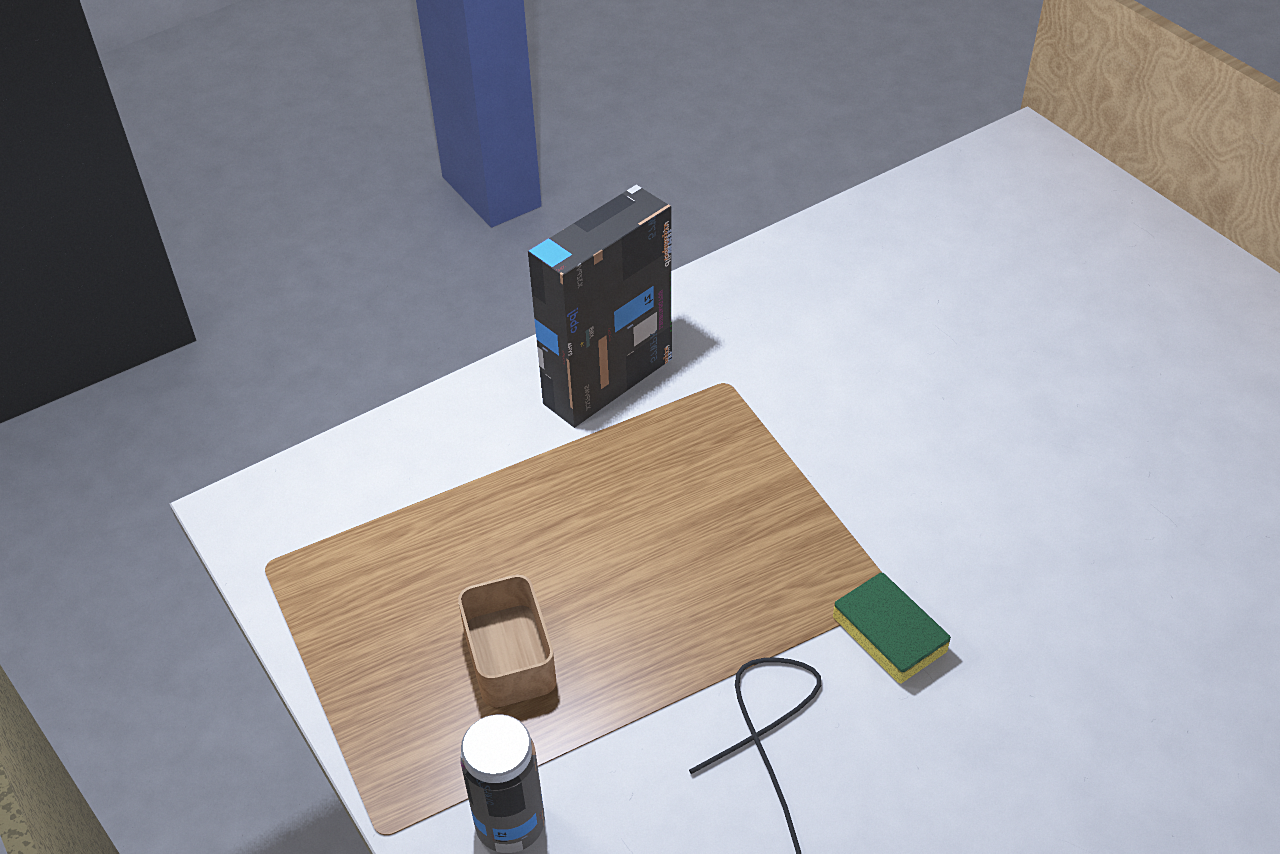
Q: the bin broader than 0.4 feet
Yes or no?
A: No
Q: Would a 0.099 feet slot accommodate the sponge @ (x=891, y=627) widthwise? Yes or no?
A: No
